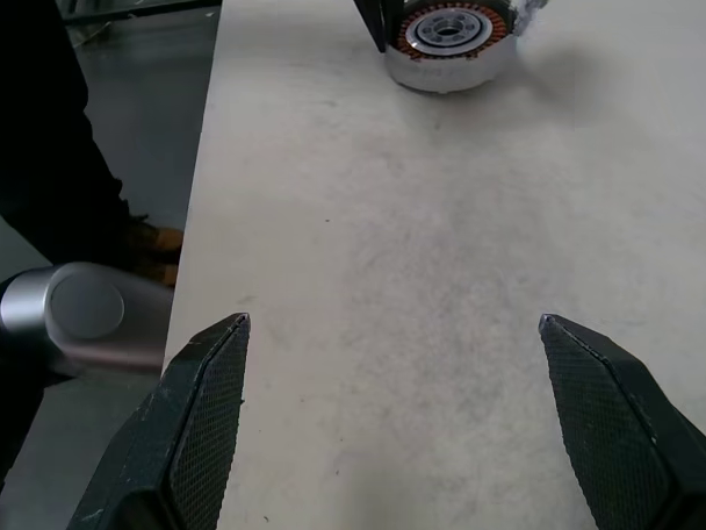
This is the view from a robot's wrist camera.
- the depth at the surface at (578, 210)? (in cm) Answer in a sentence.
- The range from the camera to the surface at (578, 210) is 23.4 cm.
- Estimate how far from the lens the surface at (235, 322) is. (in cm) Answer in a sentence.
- The camera sees the surface at (235, 322) at a depth of 9.9 cm.
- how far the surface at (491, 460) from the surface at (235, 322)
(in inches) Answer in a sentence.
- A straight line from the surface at (491, 460) to the surface at (235, 322) would be 4.7 in long.
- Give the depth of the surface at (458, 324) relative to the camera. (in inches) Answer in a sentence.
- In camera coordinates, the surface at (458, 324) has a depth of 7.9 in.
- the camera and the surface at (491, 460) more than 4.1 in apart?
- Yes.
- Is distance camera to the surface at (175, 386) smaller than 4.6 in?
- Yes.
